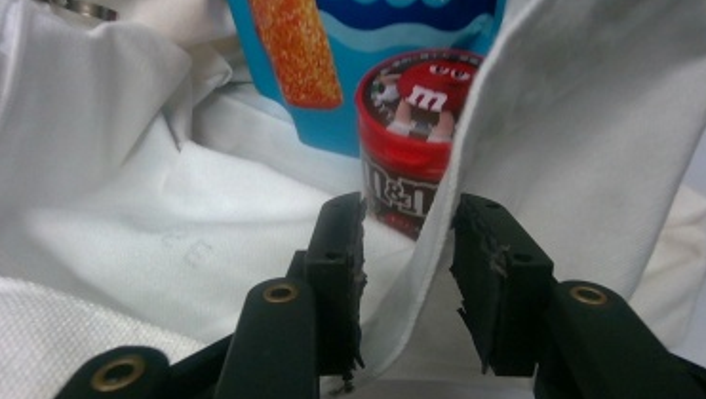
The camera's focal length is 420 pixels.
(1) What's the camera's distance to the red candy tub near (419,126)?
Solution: 14.5 centimetres
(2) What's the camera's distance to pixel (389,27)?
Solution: 17.9 centimetres
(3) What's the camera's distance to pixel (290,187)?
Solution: 16.4 centimetres
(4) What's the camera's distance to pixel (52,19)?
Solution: 18.2 centimetres
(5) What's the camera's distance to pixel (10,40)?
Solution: 16.8 centimetres
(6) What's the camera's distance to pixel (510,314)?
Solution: 7.1 centimetres
